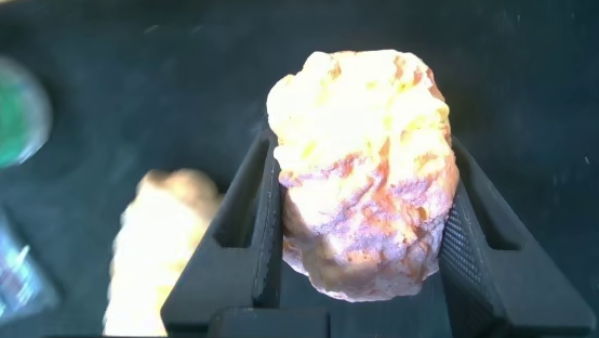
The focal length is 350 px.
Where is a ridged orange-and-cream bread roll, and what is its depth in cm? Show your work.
Pixel: (358, 111)
Edges: (353, 52), (380, 299)
Size in the image = √((380 - 353)² + (299 - 52)²) = 248 px
Physical size ≈ 7.1 cm
Depth = focal length · physical size / size in the image = 350 · 7.1 / 248 = 10.0 cm
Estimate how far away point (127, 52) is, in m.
0.191
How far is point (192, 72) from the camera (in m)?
0.189
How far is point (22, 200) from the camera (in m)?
0.226
